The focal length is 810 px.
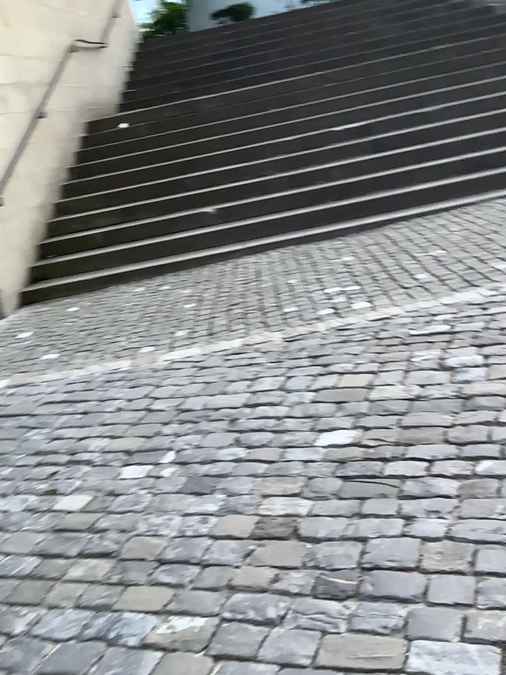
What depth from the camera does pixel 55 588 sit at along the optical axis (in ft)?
8.24

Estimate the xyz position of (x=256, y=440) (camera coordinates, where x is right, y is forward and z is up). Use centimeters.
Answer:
(1, 328, -41)

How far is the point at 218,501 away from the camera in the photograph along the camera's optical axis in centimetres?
285

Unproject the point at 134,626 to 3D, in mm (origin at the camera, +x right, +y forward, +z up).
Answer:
(-324, 2252, -787)

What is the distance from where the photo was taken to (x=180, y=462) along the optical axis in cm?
323

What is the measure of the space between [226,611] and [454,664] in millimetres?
636

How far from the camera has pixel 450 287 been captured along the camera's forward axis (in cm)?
474

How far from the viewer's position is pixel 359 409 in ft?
10.9

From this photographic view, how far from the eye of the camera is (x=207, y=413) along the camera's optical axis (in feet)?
12.1

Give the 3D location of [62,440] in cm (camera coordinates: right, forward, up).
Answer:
(-87, 372, -47)

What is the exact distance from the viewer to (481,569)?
216 cm

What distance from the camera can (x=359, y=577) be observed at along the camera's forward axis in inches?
88.4

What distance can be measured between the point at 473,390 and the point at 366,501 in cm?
88

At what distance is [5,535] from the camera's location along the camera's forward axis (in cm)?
291
